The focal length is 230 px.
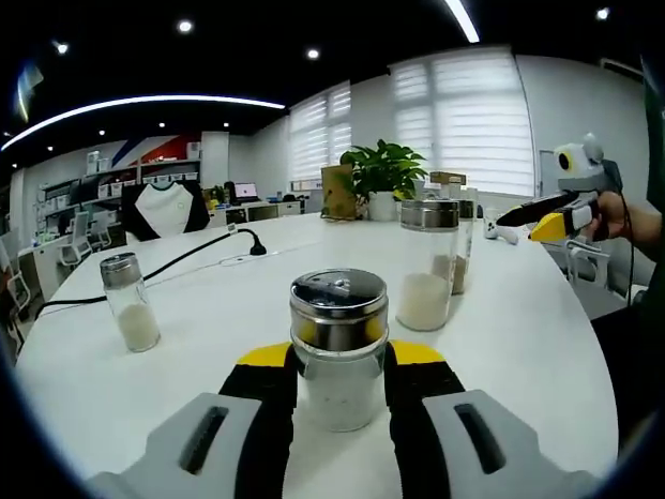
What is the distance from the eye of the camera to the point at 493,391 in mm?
104

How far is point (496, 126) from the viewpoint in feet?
5.11

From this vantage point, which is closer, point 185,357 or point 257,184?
point 185,357

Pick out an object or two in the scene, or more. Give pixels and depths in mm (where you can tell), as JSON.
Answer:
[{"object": "black cable", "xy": [186, 256]}, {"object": "green potted plant", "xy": [383, 176], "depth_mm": 866}, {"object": "round white desk", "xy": [528, 333]}, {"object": "perforated steel lid", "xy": [338, 344], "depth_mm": 82}, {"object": "small glass shaker", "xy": [130, 300]}]

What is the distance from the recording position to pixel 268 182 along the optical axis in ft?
15.44

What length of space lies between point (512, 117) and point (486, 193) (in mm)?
896

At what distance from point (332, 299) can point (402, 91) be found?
3.00 metres

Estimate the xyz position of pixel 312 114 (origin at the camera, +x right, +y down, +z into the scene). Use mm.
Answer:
(-379, -2350, 3404)

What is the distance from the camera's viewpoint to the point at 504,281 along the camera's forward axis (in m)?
0.28

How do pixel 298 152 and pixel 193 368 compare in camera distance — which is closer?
pixel 193 368

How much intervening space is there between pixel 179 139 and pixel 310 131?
301.8 centimetres

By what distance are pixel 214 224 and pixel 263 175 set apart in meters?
2.75

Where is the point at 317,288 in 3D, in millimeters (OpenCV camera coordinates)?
(-7, 17, 96)

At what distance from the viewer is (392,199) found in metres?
0.91

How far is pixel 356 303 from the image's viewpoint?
8.4cm

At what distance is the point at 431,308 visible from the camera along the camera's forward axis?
183 millimetres

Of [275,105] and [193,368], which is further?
[275,105]

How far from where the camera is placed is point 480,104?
159.7 centimetres
